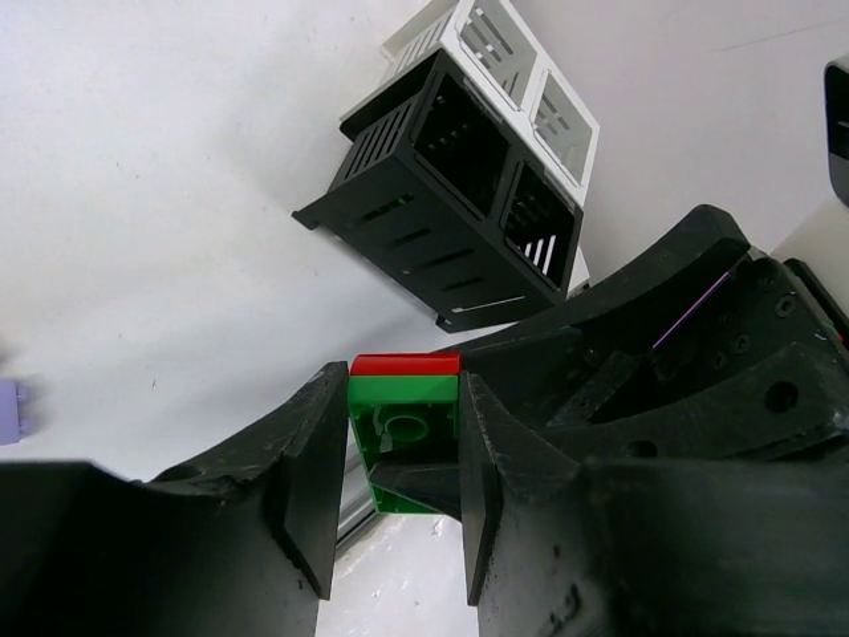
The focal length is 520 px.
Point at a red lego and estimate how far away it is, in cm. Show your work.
Location: (406, 364)
Opposite edges: (352, 363), (459, 363)
Apparent size = 459 − 352 = 107 px
Real size ≈ 3.2 cm
Distance = focal length × real size ÷ apparent size = 520 × 3.2 ÷ 107 = 15.6 cm
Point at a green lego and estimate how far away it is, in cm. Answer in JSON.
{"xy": [397, 422], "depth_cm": 16.0}
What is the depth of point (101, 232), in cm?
31.7
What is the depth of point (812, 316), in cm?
12.6
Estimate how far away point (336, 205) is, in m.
0.38
